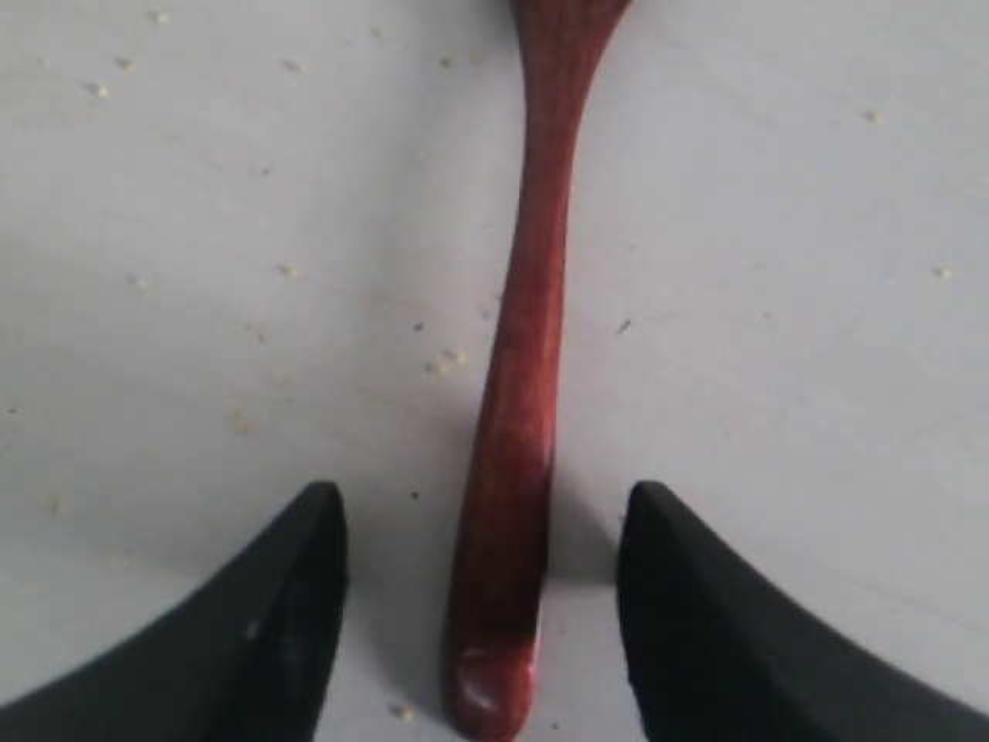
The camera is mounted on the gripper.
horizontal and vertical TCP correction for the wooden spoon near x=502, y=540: right by 0.1 in, up by 0.1 in
